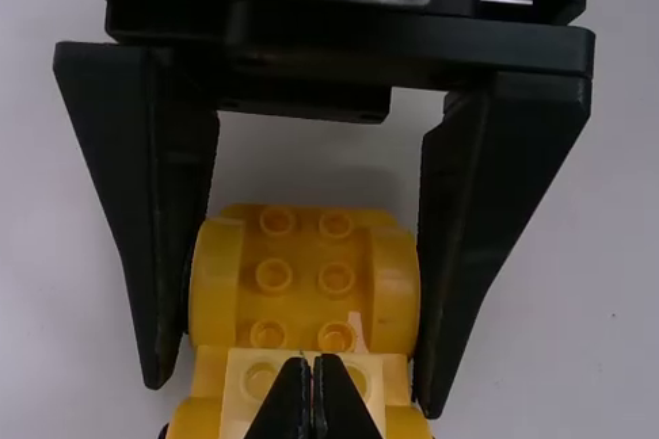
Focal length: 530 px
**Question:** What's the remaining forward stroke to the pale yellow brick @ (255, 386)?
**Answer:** 0.5 centimeters

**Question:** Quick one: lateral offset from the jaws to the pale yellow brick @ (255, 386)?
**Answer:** 1.0 centimeters to the left

